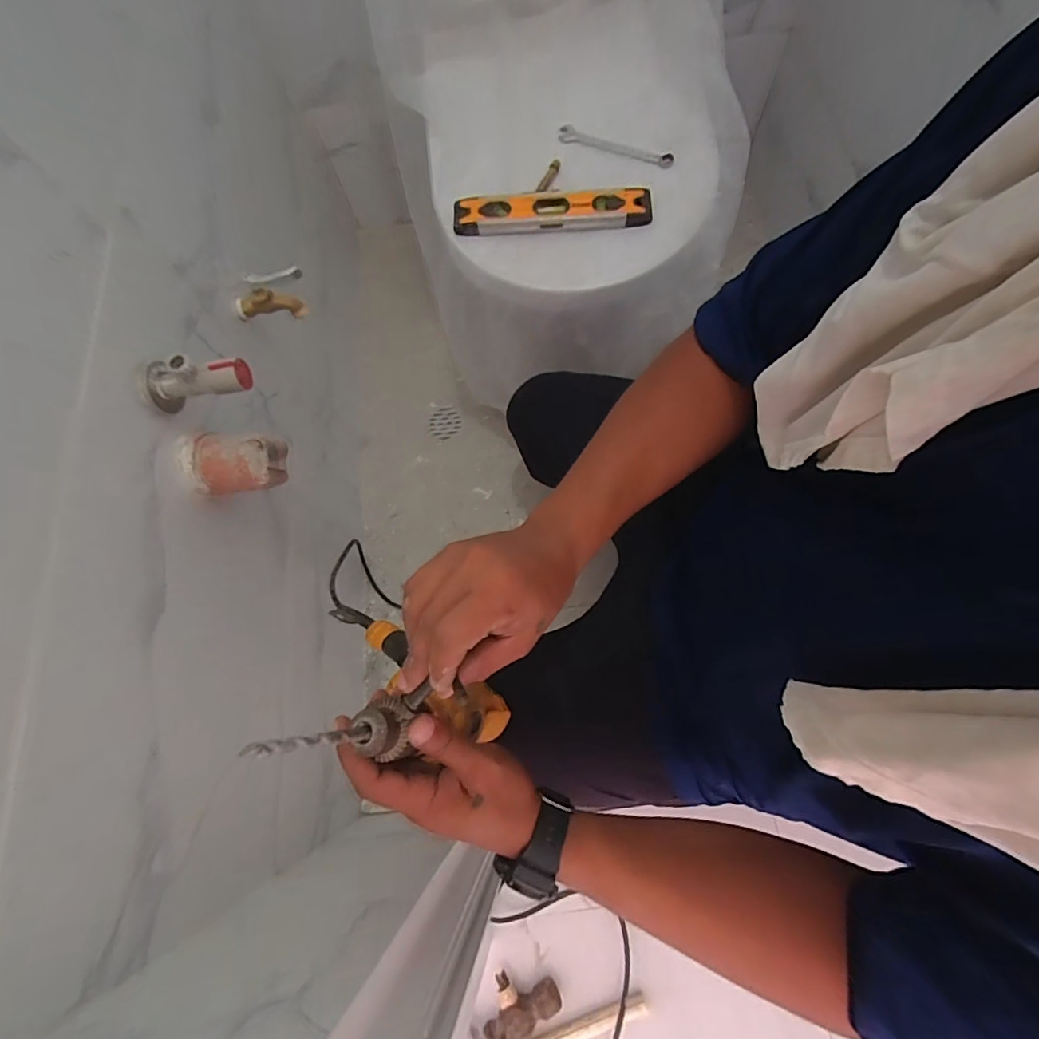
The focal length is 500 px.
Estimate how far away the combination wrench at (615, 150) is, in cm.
58.5
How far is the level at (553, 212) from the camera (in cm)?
56.4
